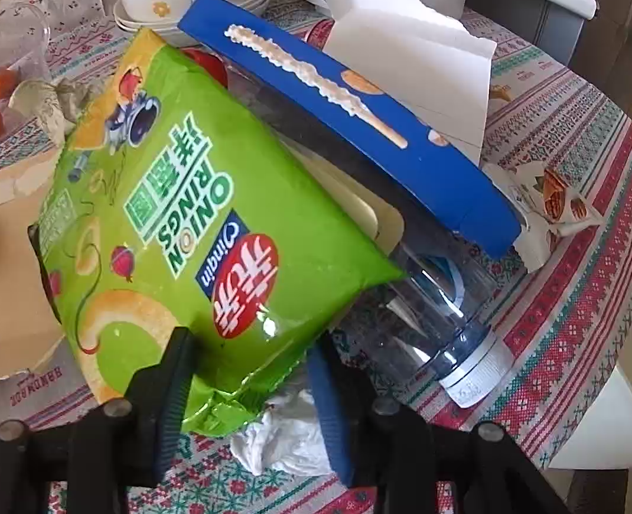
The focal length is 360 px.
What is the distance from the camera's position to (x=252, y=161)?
0.113 m

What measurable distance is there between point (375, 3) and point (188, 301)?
25.8cm

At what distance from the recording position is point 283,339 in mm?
105

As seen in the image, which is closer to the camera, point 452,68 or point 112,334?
point 112,334

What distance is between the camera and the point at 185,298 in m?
0.117

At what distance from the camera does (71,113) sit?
16.6cm

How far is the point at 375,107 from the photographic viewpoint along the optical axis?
0.122 m

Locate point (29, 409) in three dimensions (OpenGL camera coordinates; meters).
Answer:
(-0.146, -0.084, -0.135)

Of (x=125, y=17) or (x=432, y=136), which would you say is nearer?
(x=432, y=136)

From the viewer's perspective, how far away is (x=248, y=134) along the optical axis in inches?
4.52

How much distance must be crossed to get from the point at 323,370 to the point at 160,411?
0.045 metres

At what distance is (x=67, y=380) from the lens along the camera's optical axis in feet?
0.484

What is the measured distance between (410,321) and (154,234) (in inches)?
3.88

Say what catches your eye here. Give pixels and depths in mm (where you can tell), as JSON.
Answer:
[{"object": "blue snack box", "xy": [354, 113], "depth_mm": 123}, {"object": "green onion-ring bag", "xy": [171, 208]}, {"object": "torn brown cardboard", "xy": [6, 255], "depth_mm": 175}]

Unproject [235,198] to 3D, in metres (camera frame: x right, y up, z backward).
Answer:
(-0.025, 0.019, -0.112)

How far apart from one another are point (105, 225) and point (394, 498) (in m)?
0.143

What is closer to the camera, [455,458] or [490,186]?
[455,458]

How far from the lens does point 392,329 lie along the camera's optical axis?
0.131m
